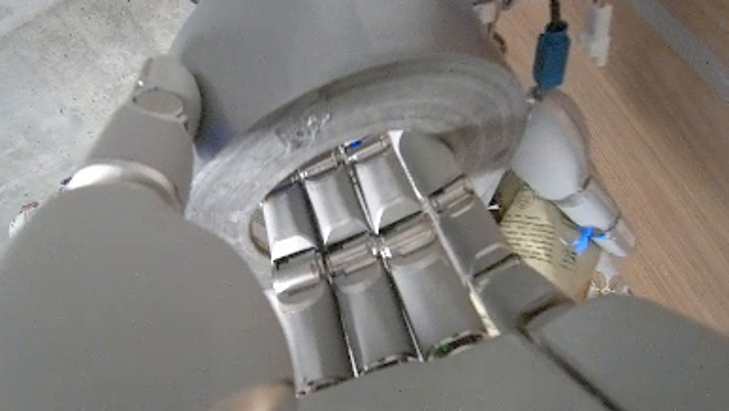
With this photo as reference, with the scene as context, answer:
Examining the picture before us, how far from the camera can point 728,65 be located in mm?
363

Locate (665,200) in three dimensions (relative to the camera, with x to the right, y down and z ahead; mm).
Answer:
(288, 0, 458)

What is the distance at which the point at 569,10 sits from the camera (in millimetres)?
496

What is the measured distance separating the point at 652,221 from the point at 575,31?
0.652 feet

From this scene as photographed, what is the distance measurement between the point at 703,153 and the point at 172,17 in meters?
0.829

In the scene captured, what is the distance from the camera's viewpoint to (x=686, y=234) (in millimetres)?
446

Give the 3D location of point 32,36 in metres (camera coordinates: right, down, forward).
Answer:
(-0.598, -0.280, 0.714)

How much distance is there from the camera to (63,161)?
36.38 inches

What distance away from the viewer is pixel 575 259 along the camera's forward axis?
0.898 ft

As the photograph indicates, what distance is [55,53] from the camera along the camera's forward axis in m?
0.755

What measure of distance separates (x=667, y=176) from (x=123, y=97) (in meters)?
0.943

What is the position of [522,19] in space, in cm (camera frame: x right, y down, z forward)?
(18.8, -20.4, 58.0)

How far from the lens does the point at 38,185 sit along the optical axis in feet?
3.083

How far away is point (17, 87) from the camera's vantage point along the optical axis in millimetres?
761

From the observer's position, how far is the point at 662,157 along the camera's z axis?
0.445 meters
